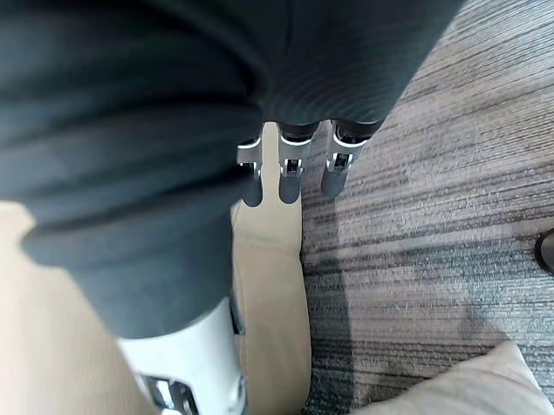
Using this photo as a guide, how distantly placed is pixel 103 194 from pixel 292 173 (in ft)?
0.450

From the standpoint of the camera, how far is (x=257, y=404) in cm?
26.5

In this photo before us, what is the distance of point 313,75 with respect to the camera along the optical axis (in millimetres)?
67

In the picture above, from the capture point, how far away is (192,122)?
0.047 m

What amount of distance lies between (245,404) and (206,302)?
50 mm

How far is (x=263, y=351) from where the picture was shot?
0.934 feet

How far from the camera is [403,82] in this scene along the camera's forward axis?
7.7 centimetres

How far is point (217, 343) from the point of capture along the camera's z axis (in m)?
0.067

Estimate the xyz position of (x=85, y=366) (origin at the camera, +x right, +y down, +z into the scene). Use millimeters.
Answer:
(-110, 91, 144)

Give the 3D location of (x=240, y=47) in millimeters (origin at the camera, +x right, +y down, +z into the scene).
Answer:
(-7, -29, 50)

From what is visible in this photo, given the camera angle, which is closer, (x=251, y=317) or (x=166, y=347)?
(x=166, y=347)

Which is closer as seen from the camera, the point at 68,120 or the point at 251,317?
the point at 68,120

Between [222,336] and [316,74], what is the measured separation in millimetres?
71

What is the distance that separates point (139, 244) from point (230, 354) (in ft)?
0.143

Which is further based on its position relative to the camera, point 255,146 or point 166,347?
point 255,146

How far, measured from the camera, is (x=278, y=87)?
0.068m

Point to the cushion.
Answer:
(460, 391)

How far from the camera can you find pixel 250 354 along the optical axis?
0.876ft
